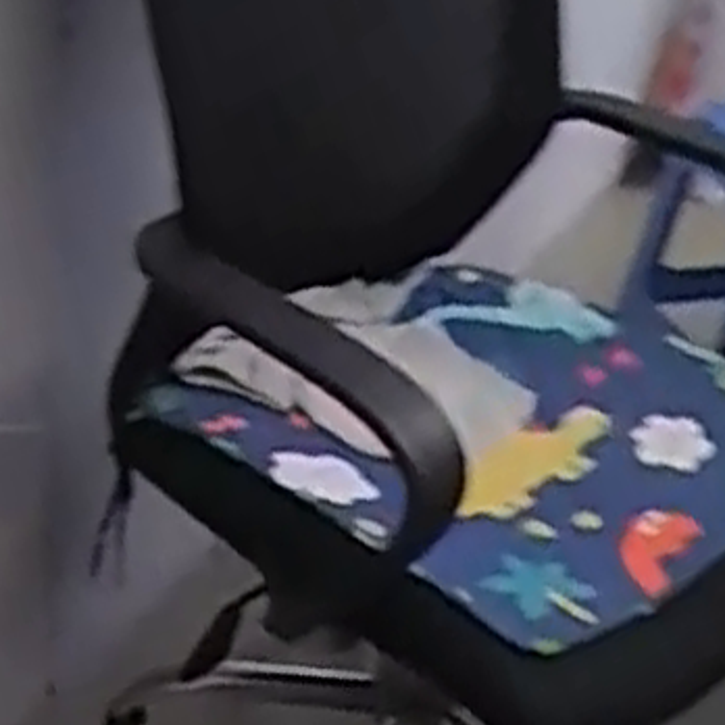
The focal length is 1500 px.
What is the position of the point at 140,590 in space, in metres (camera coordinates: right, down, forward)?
(-0.207, 0.213, 1.383)

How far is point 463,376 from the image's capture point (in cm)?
128.3

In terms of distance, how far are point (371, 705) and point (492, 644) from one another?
17.55 inches

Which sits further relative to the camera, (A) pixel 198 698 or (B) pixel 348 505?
(A) pixel 198 698

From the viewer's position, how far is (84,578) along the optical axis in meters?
1.360

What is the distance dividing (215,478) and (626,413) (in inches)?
14.20

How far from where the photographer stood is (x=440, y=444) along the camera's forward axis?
0.963m

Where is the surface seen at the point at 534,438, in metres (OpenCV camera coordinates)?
(0.140, 0.063, 1.242)

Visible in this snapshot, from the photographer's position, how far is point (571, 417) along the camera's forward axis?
1.275 metres

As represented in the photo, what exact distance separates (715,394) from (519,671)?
0.382 metres

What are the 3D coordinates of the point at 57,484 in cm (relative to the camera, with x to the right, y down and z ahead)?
(-27.1, 10.8, 131.1)

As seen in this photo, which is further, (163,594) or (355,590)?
(163,594)

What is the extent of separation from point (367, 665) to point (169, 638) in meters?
0.194

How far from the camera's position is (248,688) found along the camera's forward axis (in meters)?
1.459

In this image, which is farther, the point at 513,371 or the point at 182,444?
the point at 513,371

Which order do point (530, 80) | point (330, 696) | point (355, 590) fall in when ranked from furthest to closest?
1. point (330, 696)
2. point (530, 80)
3. point (355, 590)

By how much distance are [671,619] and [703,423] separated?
0.254 metres

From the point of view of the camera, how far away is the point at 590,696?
3.441 feet

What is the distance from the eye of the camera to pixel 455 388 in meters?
1.253

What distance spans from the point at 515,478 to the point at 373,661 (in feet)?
1.112

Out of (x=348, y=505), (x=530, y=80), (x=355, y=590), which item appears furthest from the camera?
(x=530, y=80)

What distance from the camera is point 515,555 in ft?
3.722

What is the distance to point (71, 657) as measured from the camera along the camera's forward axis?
1431 mm
